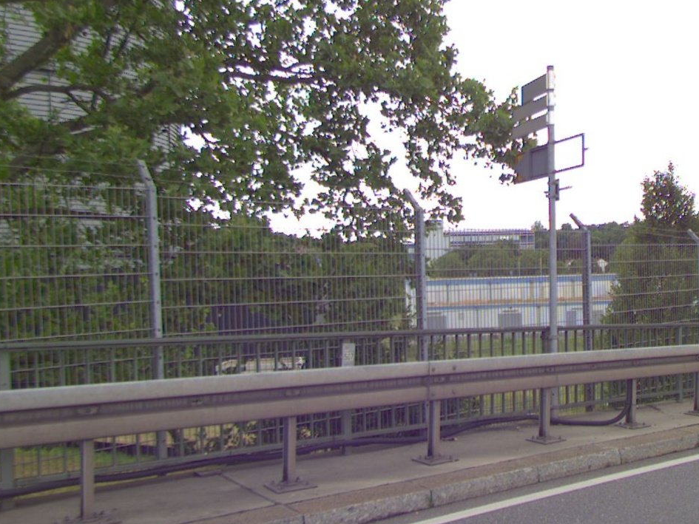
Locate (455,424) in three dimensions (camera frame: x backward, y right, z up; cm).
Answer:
(-3025, 448, -656)

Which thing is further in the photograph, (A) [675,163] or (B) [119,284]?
(A) [675,163]

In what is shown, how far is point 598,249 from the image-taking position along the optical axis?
328 inches

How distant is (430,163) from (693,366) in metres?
4.91

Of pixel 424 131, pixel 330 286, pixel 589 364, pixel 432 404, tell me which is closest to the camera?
pixel 432 404

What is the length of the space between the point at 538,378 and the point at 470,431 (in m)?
22.9

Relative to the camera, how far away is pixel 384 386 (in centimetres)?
560

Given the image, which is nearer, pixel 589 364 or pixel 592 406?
pixel 589 364

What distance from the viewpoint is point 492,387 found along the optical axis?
616 centimetres

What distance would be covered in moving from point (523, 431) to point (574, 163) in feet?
73.9

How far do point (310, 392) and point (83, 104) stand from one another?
17.0 ft

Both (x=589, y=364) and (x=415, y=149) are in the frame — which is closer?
(x=589, y=364)

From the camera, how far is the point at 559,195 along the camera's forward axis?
7516mm

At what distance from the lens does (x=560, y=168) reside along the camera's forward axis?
7.49 m

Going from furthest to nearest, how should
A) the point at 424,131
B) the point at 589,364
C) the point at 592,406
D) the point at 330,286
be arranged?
1. the point at 424,131
2. the point at 330,286
3. the point at 592,406
4. the point at 589,364

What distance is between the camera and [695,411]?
7.94 metres

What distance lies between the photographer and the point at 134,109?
25.8 ft

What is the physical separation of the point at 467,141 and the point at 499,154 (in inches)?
31.2

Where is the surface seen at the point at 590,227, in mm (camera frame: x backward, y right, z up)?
(-8385, 2849, 405)

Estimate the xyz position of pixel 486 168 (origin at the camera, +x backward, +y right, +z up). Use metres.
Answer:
(-11.03, 2.10, 1.38)

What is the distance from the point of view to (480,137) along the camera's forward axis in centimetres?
1133

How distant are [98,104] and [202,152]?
7.73ft

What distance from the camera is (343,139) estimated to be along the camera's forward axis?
9.31m
